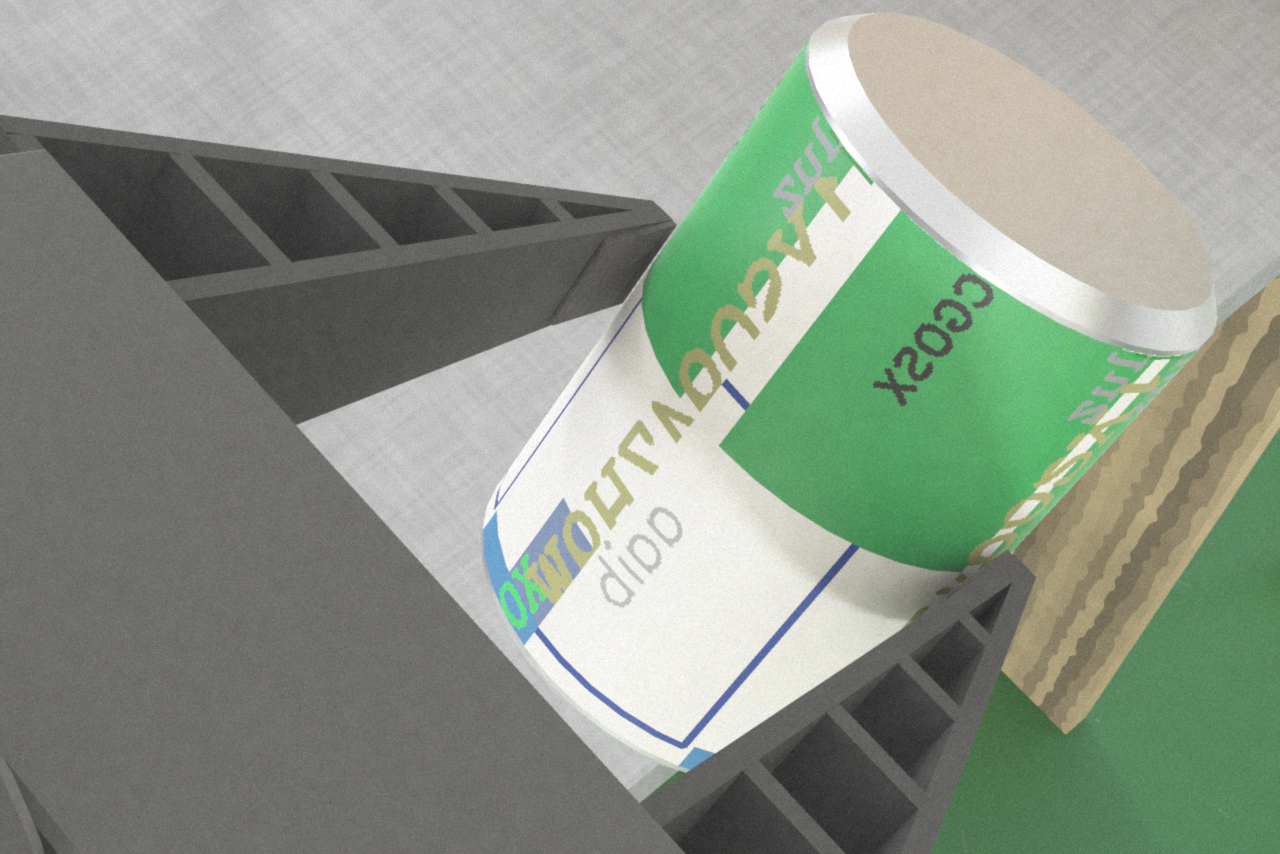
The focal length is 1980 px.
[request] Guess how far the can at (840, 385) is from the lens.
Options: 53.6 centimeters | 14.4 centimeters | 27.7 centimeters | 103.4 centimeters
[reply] 27.7 centimeters
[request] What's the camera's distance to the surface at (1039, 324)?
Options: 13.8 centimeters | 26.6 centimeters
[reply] 26.6 centimeters
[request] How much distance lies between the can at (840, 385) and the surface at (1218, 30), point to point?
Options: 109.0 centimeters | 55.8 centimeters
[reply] 55.8 centimeters
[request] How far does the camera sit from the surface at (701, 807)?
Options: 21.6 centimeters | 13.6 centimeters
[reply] 21.6 centimeters
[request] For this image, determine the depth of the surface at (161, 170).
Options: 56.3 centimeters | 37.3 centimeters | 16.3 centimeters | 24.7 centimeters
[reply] 24.7 centimeters
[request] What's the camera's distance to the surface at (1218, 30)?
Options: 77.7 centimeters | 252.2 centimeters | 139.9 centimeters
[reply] 77.7 centimeters
